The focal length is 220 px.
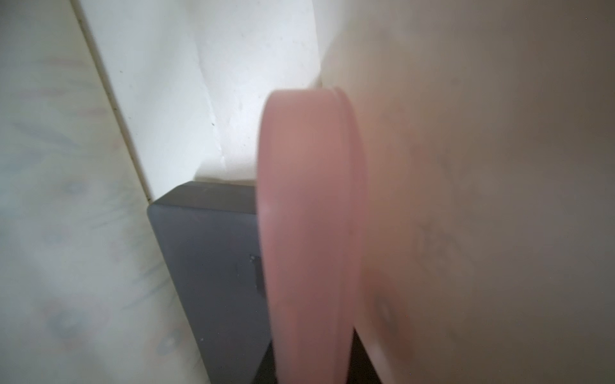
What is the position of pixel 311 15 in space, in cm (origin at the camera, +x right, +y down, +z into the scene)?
(0.1, -6.2, 7.8)

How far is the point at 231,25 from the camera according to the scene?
8.8cm

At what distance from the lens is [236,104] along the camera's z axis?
0.10 metres

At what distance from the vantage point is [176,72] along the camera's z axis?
0.330 ft

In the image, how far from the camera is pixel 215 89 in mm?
98

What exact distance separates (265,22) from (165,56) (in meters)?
0.05

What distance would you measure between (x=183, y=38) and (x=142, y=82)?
3.3cm

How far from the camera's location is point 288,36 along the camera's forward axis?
0.272ft

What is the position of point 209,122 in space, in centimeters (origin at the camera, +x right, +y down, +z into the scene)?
(-4.9, -3.5, 10.5)

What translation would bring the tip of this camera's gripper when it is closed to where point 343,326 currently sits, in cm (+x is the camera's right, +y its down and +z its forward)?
(0.8, -1.8, -3.7)

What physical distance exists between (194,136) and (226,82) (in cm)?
3.3

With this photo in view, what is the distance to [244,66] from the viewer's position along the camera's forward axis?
0.299 feet

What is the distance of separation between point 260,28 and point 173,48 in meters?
0.04

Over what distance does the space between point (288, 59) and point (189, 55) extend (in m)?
0.05

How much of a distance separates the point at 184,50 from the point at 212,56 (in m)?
0.01

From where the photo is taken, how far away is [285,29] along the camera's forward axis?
0.271ft

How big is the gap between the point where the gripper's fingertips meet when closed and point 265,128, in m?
0.08

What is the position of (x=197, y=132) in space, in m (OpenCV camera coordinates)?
(-0.057, -0.031, 0.109)

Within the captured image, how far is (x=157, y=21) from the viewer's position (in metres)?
0.10

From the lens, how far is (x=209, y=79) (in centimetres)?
9.7
